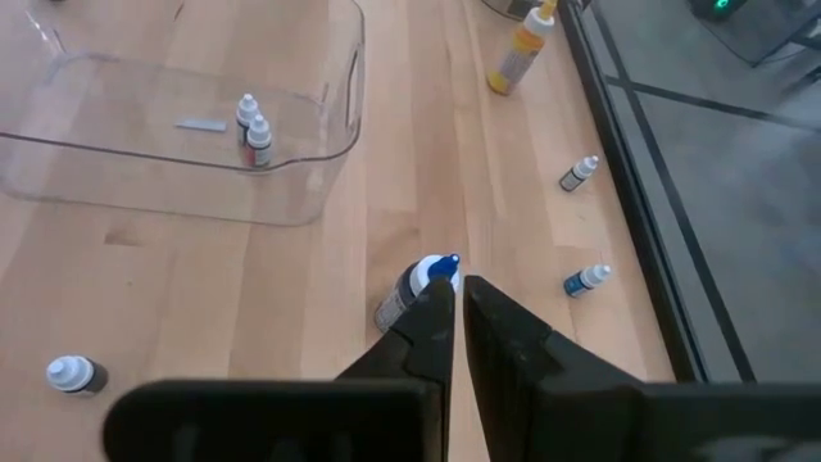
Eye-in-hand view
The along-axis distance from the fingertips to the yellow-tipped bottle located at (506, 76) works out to 40.5 centimeters.
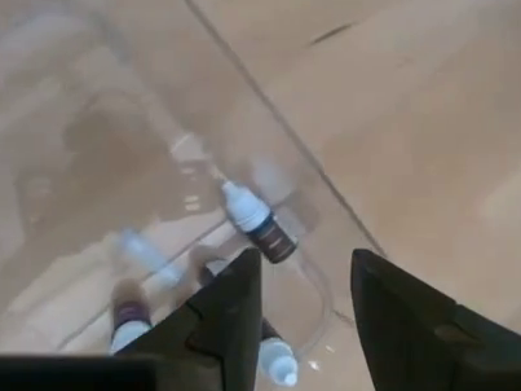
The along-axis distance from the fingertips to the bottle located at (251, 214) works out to 9.4 centimeters.
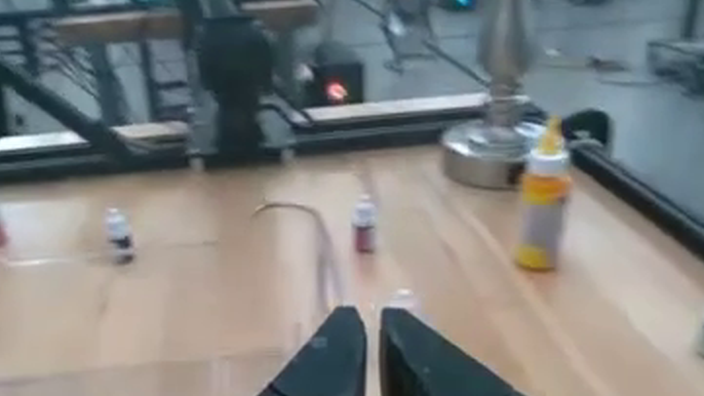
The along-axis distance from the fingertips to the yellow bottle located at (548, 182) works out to 35.8 centimeters.
